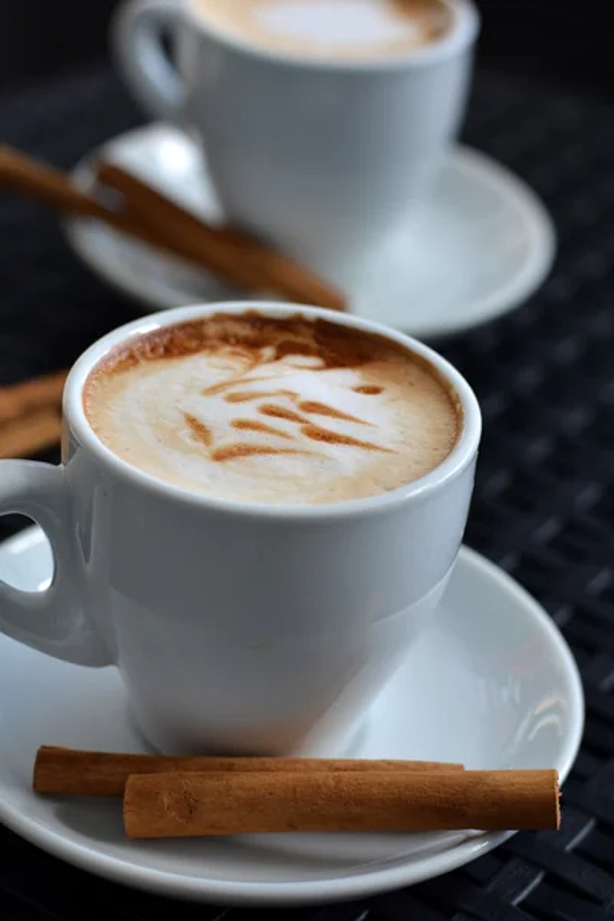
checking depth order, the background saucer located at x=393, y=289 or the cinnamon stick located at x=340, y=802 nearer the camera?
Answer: the cinnamon stick
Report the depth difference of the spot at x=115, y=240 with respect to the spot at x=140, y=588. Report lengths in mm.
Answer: ~247 millimetres
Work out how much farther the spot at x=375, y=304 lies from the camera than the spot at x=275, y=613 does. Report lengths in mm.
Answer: ~249 millimetres
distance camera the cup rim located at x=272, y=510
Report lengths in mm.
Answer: ~377 millimetres
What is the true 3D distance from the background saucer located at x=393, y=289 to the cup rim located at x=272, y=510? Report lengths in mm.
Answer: ~287 millimetres
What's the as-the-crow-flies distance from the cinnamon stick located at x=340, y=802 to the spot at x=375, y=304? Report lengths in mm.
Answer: ~269 millimetres
